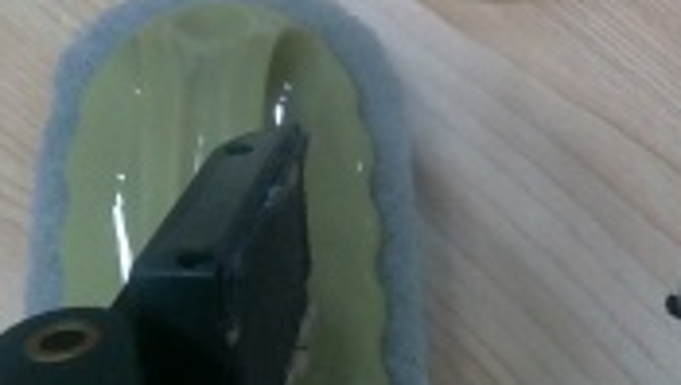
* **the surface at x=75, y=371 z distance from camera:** 6.9 cm
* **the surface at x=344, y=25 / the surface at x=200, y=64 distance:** 4.9 cm
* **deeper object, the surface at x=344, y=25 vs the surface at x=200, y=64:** the surface at x=344, y=25
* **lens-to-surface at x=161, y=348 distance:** 7.8 cm
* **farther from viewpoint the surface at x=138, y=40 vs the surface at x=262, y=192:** the surface at x=138, y=40
